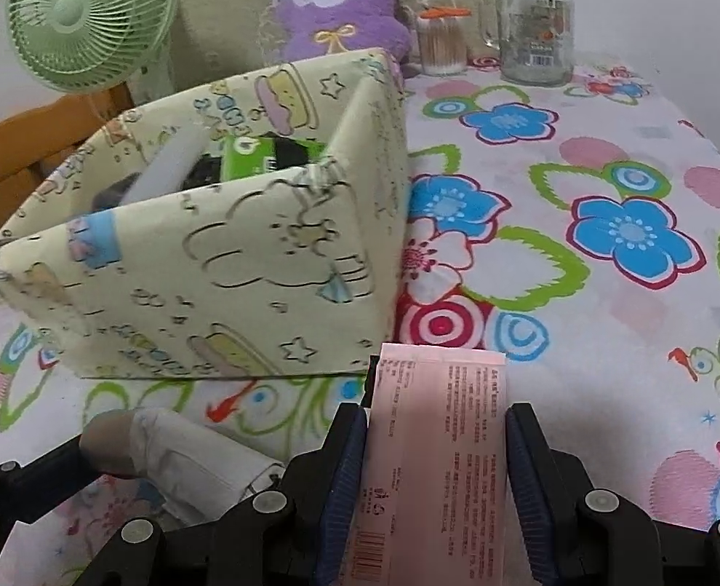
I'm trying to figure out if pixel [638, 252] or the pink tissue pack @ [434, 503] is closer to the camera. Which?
The pink tissue pack @ [434, 503].
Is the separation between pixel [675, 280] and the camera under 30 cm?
Yes.
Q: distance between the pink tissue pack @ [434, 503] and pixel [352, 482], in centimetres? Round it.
About 2 cm.
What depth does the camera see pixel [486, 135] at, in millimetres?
About 333 mm.
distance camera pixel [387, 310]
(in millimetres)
About 178 mm.
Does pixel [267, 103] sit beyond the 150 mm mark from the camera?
Yes.
